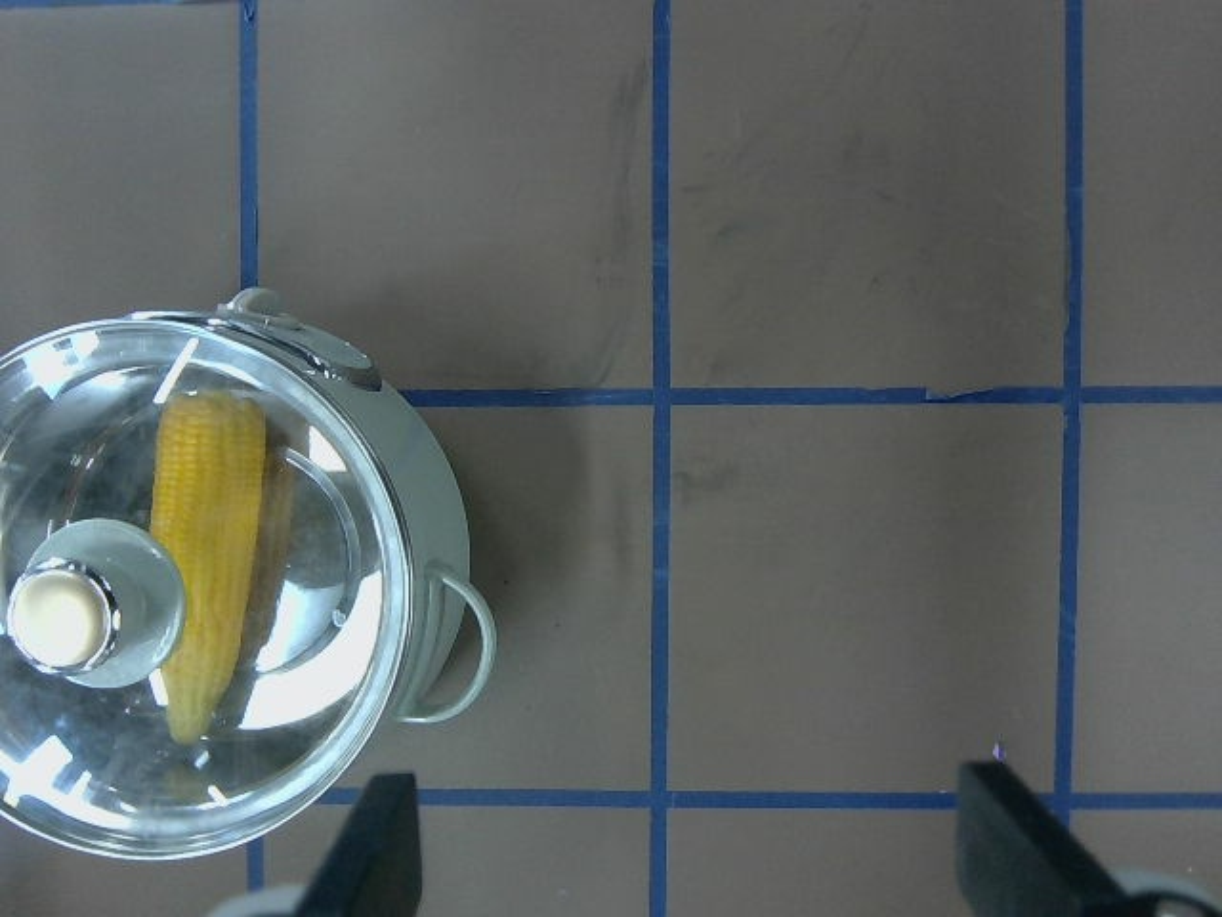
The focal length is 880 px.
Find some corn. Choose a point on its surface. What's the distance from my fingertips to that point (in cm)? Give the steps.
Where the fingertips would meet: at (682, 784), depth ~ 16.0 cm
Corn: at (210, 434), depth ~ 42.4 cm
Ahead = object depth - fingertip depth = 42.4 - 16.0 = 26.4 cm
Right of the fingertips ~ -20.9 cm
Down from the fingertips ~ -6.9 cm
Total distance = sqrt(ahead**2 + right**2 + down**2) = sqrt(26.4**2 + (-20.9)**2 + (-6.9)**2) = 34.4 cm
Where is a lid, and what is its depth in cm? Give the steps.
Location: (205, 574)
Edges: (205, 323), (205, 851)
Span in pixels = 851 - 323 = 528 px
True span ~ 24.1 cm
Distance = focal length * true span / span in pixels = 880 * 24.1 / 528 = 40.2 cm
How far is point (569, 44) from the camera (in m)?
0.508
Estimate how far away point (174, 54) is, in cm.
51.5
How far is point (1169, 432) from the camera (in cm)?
50.7
